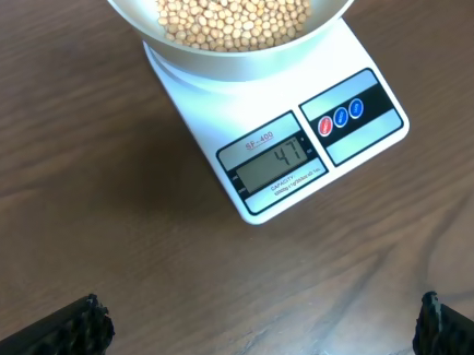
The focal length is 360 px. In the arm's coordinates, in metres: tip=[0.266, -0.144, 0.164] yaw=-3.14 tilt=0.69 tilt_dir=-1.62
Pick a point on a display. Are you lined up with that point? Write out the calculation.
Display: pixel (280, 161)
Going straight down, the gripper lands at: (254, 296)
Gap right in the image ~ 0.017 m
Gap up in the image ~ 0.099 m
Image right, in the arm's axes = (cos(yaw), sin(yaw)) = (cos(-3.14), sin(-3.14)) = (-1.000, -0.002)
Image up, in the arm's axes = (-sin(yaw), cos(yaw)) = (0.002, -1.000)
Move = gap right * image right + gap up * image up = 0.017 * (-1.000, -0.002) + 0.099 * (0.002, -1.000) = (-0.017, -0.099) m
New position = tip + move = (0.266, -0.144) + (-0.017, -0.099) = (0.249, -0.243) m
Distance to move = sqrt((-0.017)**2 + (-0.099)**2) = 0.100 m
Lined up (within 0.02 m)? 0.100 >= 0.02, so no
